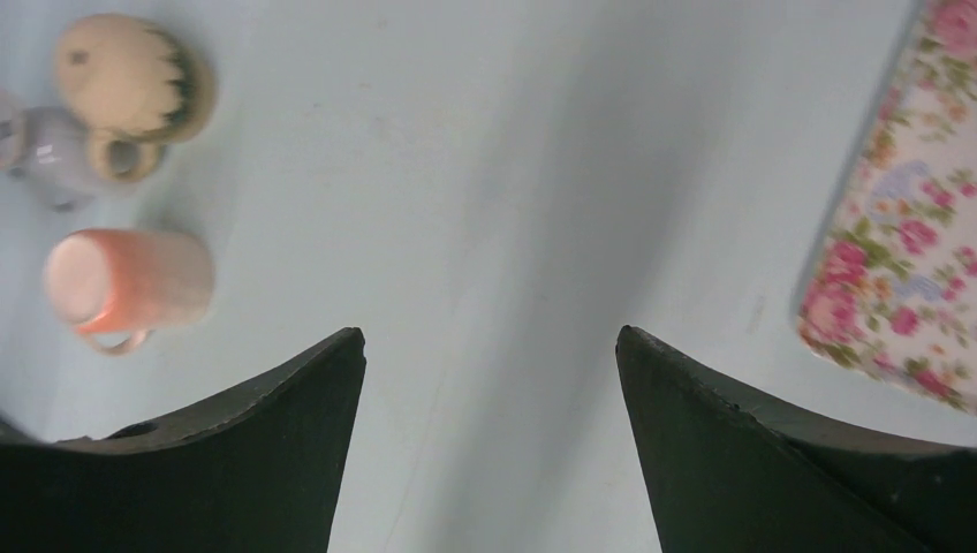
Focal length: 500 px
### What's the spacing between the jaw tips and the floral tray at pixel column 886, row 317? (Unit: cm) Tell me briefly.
Estimated at 27.4 cm.

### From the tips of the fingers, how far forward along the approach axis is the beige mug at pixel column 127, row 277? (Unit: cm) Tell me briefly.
About 15.8 cm, forward only.

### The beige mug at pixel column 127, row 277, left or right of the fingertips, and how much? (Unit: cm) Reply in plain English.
Roughly 28.1 cm to the left for the beige mug at pixel column 127, row 277.

